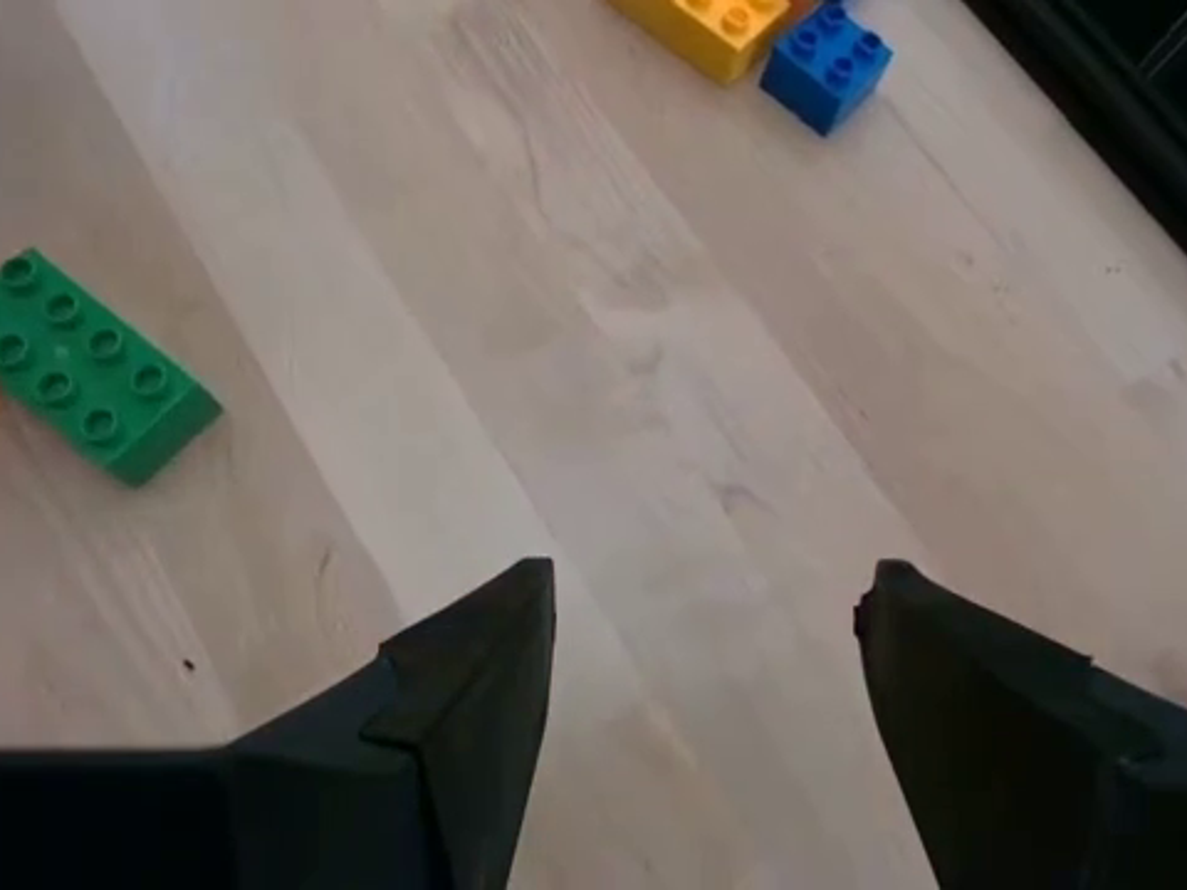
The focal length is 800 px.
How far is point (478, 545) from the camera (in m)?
0.228
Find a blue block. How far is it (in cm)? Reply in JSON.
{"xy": [829, 58], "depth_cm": 27.6}
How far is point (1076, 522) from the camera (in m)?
0.254
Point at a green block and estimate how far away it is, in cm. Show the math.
Position in the image: (33, 330)
Edge pixels: (38, 414), (117, 319)
Size in pixels = sqrt((117 - 38)^2 + (414 - 319)^2) = 124 px
Actual size ≈ 3.1 cm
Depth = focal length * actual size / size in pixels = 800 * 3.1 / 124 = 20.0 cm
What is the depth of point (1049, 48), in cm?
30.4
